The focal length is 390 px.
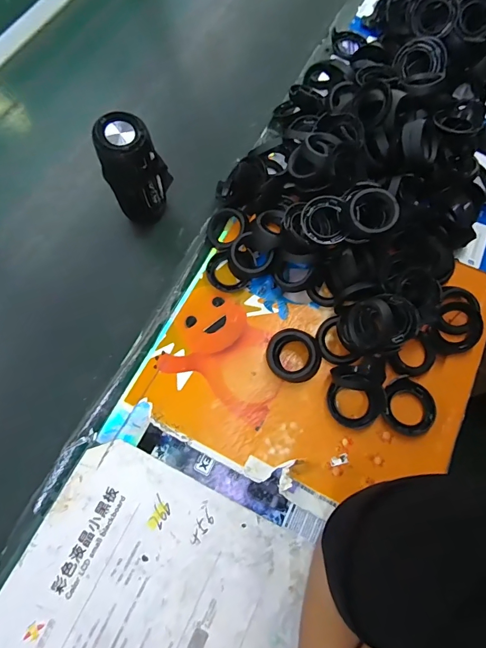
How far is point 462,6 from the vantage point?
22.55 inches

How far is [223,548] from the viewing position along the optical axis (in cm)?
41.0

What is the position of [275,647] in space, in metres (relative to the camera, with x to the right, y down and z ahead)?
(0.032, 0.318, 0.378)

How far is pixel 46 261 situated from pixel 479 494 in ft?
4.323

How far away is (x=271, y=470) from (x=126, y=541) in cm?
17.1

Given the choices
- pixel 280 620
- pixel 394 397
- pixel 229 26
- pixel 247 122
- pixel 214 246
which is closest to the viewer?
pixel 280 620

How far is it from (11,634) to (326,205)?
0.571m

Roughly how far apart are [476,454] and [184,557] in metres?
1.106

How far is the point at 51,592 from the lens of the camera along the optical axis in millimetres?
400

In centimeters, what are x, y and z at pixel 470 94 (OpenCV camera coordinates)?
(37.5, -37.8, 62.6)

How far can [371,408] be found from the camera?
45.3cm

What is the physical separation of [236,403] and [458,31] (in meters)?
0.633

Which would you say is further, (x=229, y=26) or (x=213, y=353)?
(x=229, y=26)

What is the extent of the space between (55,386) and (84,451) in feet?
0.750

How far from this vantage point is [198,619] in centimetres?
39.0

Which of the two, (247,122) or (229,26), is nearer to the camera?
(247,122)

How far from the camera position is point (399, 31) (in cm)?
59.6

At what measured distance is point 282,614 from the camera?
1.273 feet

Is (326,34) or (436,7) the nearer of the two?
(436,7)

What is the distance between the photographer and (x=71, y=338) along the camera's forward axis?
2.114 ft

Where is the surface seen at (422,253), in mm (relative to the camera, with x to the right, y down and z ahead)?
(227, -88, 481)

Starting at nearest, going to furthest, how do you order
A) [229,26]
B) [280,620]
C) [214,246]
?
[280,620] < [214,246] < [229,26]

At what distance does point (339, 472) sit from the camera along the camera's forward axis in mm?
435
